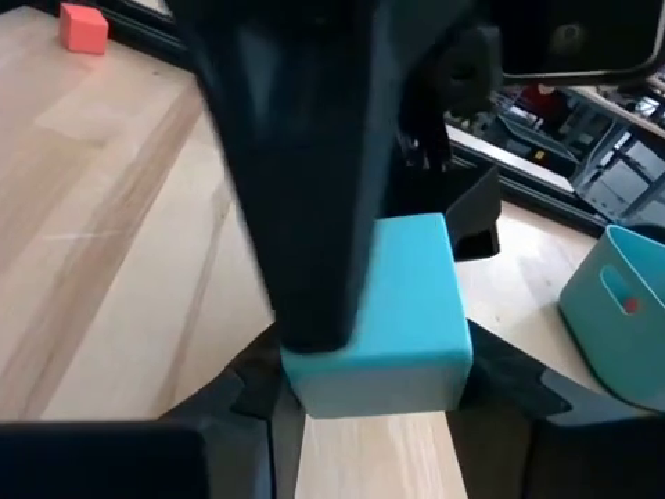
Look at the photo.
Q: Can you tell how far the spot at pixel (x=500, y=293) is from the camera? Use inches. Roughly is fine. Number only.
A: 15
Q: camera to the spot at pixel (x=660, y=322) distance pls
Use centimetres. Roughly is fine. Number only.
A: 31
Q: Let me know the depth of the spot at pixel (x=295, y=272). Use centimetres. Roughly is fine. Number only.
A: 7
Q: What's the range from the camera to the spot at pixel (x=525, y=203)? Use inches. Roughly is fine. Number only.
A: 22
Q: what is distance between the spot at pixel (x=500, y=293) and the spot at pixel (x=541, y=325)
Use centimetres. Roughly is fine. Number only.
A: 4
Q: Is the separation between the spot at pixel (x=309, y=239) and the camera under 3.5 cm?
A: no
